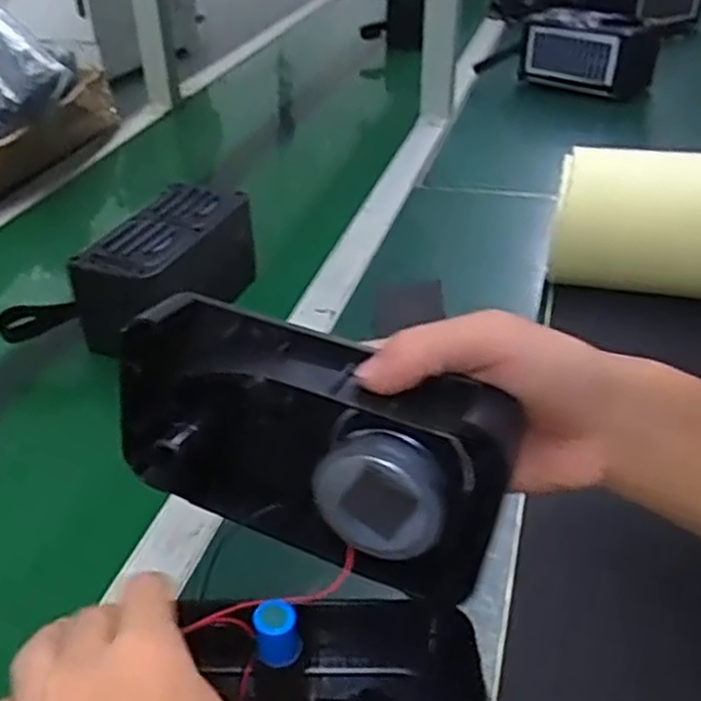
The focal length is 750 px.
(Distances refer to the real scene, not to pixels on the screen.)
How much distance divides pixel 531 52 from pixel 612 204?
23.68 inches

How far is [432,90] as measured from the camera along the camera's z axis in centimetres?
120.8

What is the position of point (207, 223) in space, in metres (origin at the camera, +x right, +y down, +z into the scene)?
(-0.127, -0.112, 0.653)

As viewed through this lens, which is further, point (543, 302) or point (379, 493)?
point (543, 302)

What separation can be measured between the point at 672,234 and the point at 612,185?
6.2 cm

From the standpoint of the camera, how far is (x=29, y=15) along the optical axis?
3.967ft

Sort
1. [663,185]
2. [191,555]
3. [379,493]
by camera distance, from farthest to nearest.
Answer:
[663,185] > [191,555] > [379,493]

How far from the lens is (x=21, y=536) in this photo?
648 millimetres

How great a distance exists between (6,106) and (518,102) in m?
0.723

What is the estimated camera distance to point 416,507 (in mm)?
298

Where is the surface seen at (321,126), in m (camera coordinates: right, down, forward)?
(-0.087, -0.629, 2.121)

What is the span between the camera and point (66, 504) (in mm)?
669

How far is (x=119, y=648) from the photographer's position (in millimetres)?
230

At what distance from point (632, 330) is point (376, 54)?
0.934 metres

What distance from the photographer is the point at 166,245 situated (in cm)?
61.1

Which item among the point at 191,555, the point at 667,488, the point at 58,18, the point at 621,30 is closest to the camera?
the point at 667,488

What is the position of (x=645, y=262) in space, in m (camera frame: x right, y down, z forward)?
(0.243, -0.073, 0.661)

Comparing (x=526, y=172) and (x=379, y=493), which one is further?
(x=526, y=172)

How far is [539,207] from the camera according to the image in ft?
2.817

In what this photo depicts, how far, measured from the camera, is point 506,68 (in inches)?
46.12

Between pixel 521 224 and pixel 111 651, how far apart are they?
0.707 m

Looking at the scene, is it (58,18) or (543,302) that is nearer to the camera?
(543,302)

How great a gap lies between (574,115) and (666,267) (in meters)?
0.539
